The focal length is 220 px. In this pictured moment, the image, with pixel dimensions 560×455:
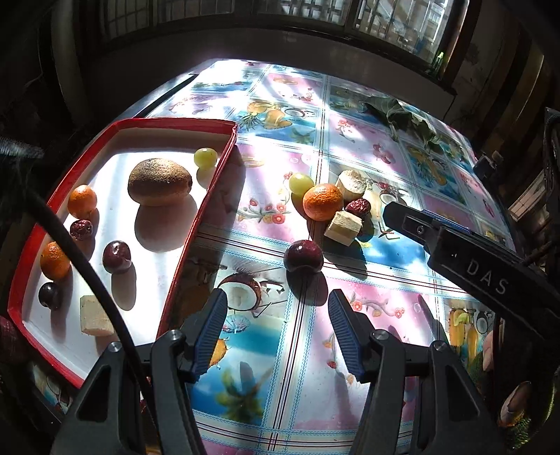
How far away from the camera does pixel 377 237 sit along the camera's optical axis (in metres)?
0.202

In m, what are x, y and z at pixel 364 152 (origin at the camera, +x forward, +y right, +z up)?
(0.276, 0.126, 0.122)

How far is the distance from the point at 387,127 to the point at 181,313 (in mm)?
447

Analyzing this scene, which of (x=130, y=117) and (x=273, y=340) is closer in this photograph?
(x=273, y=340)

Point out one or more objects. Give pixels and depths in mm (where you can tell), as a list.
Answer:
- kiwi [159, 181]: 159 mm
- date [358, 207]: 195 mm
- red-rimmed white tray [210, 182]
- green grape [300, 183]: 203 mm
- dark plum [303, 256]: 156 mm

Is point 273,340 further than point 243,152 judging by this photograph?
No

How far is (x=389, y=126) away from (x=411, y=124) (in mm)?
93

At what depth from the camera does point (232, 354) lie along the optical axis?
13.3 cm

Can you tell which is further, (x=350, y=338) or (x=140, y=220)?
(x=140, y=220)

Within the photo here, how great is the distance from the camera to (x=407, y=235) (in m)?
0.121

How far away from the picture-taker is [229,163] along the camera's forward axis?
23.0 centimetres

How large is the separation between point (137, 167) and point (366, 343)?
0.692 feet

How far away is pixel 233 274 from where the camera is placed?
6.49 inches

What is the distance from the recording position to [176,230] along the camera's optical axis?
0.576 ft

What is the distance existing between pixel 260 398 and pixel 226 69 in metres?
0.599

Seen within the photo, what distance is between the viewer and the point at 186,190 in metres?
0.178

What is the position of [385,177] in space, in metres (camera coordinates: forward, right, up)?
(0.254, 0.143, 0.079)

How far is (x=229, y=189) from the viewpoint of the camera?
0.210 meters
